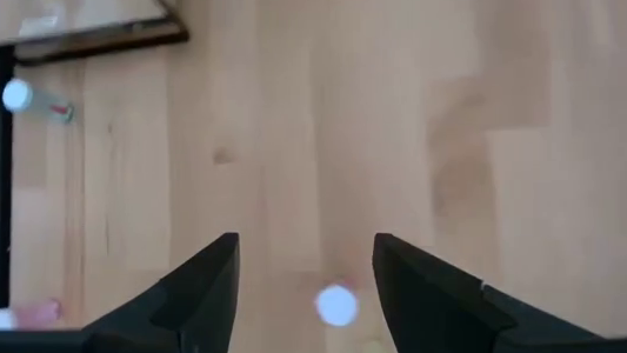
Q1. Which way, up or down in its own camera frame, should the end effector shift to point directly at the white cap at (17, 92)?
A1. up

Q2. Before grasping the white cap at (17, 92), should you move the gripper right? Write 1 for yes and 0 for no.
A2. 0

Q3. Moving forward 60 centimetres along where it's aimed, does the hand stay short of the white cap at (17, 92)? Write 1 for yes and 0 for no.
A3. 0

